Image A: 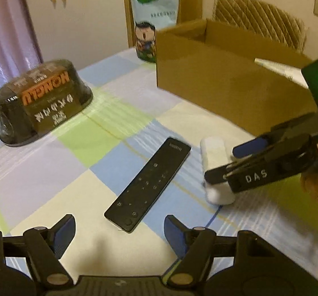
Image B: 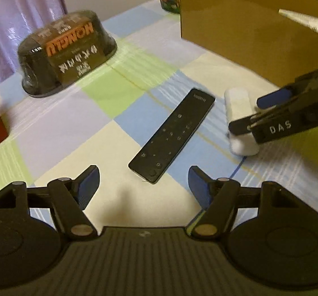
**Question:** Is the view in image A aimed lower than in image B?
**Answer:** No

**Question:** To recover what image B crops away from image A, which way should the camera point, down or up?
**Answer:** Up

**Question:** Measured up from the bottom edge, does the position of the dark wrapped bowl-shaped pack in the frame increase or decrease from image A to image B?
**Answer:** Increase

